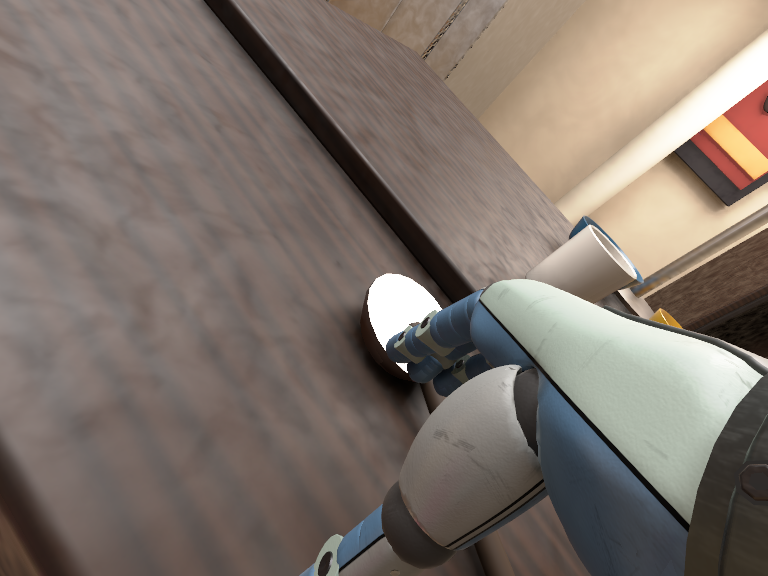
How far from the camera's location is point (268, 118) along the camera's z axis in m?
0.391

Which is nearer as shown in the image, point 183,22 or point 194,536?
point 194,536

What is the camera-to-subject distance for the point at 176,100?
31.4cm

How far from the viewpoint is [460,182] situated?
22.63 inches

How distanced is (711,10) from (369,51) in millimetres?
2883

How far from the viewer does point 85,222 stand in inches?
8.02

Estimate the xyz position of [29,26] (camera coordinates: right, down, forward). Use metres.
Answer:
(-0.237, -0.175, 0.261)

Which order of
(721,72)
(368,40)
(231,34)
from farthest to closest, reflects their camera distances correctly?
1. (721,72)
2. (368,40)
3. (231,34)

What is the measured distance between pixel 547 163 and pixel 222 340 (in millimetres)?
3266

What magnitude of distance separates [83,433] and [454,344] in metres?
0.147

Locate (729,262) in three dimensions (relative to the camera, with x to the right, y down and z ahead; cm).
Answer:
(204.6, -15.1, 231.0)

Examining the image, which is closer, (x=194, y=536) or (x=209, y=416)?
(x=194, y=536)

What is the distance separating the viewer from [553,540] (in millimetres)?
285

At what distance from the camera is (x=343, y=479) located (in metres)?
0.209

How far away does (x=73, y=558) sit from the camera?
13.1 centimetres

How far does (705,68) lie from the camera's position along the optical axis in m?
2.438

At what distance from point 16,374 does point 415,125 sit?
57.1 centimetres

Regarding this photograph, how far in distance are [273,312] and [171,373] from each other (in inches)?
2.88

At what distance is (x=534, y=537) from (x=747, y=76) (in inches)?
115.14

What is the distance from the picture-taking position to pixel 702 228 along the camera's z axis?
2.650m

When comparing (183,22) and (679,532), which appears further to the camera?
(183,22)

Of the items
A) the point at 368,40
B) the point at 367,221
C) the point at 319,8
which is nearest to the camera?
the point at 367,221

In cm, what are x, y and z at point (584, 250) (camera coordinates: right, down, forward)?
(22.4, -4.2, 43.5)
